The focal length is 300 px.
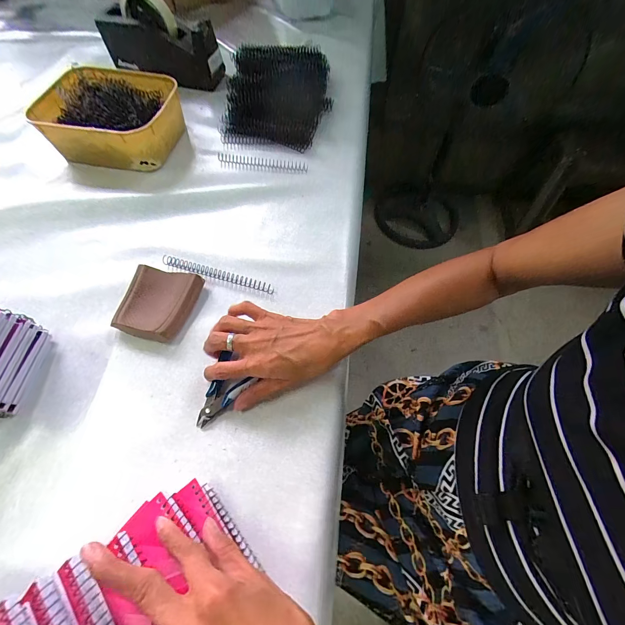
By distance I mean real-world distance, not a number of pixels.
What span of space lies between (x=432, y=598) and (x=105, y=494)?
0.369 meters

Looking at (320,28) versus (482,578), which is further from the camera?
(320,28)

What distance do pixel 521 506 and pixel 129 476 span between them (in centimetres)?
37.7

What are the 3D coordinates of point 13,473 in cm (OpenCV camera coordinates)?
(-29.4, 15.8, 29.9)

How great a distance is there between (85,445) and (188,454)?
0.109 m

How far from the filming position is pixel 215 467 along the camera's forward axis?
0.301m

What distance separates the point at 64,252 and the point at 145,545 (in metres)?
0.386

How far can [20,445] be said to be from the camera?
31.0 centimetres

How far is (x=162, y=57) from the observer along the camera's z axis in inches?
22.58

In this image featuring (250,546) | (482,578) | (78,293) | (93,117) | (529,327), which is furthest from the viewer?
(529,327)

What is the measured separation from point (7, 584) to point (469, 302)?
1.687ft

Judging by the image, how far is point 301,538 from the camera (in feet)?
0.897

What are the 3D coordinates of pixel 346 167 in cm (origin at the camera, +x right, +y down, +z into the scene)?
(5.7, -24.5, 51.4)

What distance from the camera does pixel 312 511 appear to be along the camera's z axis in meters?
0.282

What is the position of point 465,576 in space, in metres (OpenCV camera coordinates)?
(0.162, 0.279, 0.322)

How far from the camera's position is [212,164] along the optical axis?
0.507 metres

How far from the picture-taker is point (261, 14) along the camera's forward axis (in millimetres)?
792

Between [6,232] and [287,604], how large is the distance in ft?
1.873

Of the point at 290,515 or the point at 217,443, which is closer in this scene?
the point at 290,515

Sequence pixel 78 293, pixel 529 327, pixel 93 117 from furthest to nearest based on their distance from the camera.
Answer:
pixel 529 327 → pixel 93 117 → pixel 78 293

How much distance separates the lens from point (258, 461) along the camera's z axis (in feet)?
0.997

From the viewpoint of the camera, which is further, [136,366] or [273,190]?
[273,190]

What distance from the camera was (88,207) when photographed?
451 mm
